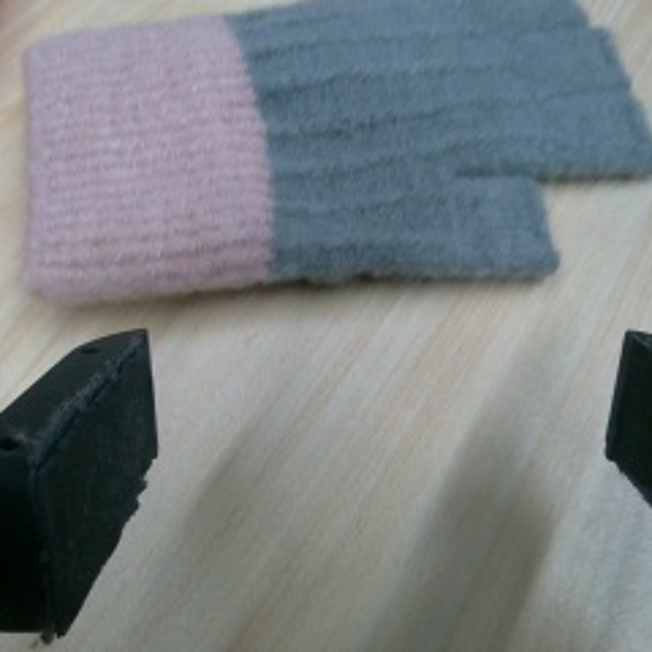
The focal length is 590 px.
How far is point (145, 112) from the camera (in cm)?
14.2
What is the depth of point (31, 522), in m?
0.061
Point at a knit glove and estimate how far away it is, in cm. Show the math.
Pixel: (340, 145)
Edge pixels: (27, 161), (648, 127)
Apparent size = √((648 − 27)² + (161 − 127)²) = 622 px
Actual size ≈ 15.4 cm
Distance = focal length × actual size / apparent size = 590 × 15.4 / 622 = 14.6 cm
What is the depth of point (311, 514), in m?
0.117
